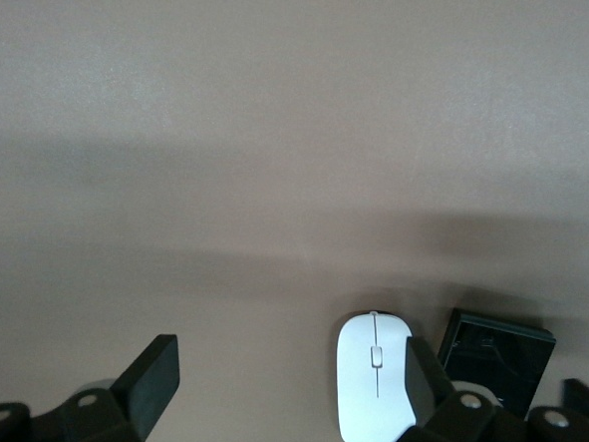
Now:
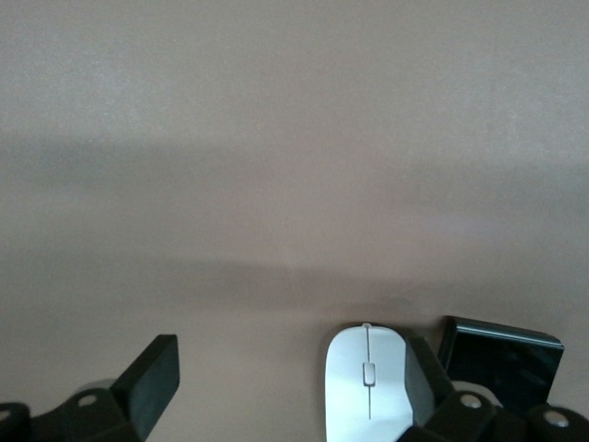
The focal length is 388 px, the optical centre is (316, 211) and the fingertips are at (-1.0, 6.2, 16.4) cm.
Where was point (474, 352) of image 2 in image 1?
[476, 341]
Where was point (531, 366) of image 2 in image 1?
[526, 356]
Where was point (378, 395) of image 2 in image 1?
[385, 376]
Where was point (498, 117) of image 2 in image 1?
[496, 127]
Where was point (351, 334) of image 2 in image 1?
[360, 321]
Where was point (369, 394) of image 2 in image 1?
[377, 375]
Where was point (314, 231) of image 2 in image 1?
[327, 227]
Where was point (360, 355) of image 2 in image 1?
[368, 340]
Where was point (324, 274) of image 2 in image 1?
[336, 266]
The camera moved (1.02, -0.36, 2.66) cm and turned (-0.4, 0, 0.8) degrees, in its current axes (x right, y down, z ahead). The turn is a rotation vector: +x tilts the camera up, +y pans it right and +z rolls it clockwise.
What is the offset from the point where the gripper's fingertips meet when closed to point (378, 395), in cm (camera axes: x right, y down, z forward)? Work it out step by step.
Same point in image 1: (385, 376)
Lens distortion: small
Without the rotation = (385, 376) rotated by (0.4, 0, -0.8) degrees = (387, 372)
Disparity in y = 372 - 395 = -23 px
Pixels from centre = 372 - 211 = 161 px
Depth = (focal length * move down - pixels from centre * move ahead) / disparity = (388 * (-0.36) - 161 * 2.66) / (-23) = (-139.68 - 428.26) / (-23) = -567.94 / (-23) = 24.7 cm
Right of the camera = (x - centre x) * depth / focal length = (378 - 316) * 24.7 / 388 = 3.9 cm
Down from the camera = (y - centre y) * depth / focal length = (395 - 211) * 24.7 / 388 = 11.7 cm
From the fingertips = (right, down, depth) - fingertips = (3.9, 11.7, 24.7) - (-1.0, 6.2, 16.4) = (4.9, 5.5, 8.3) cm
Between the fingers? no
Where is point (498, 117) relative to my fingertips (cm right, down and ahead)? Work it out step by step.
Same point in image 1: (496, 127)
Lens distortion: small
Without the rotation = (496, 127) rotated by (0.4, 0, -0.8) degrees = (495, 122)
Disparity in y = 122 - 117 = 5 px, too small to triangulate
Estimated depth ~ 23.2 cm
Right of the camera = (x - centre x) * depth / focal length = (498 - 316) * 23.2 / 388 = 10.9 cm
Down from the camera = (y - centre y) * depth / focal length = (117 - 211) * 23.2 / 388 = -5.6 cm
From the fingertips = (right, down, depth) - fingertips = (10.9, -5.6, 23.2) - (-1.0, 6.2, 16.4) = (11.9, -11.8, 6.8) cm
Between the fingers? no
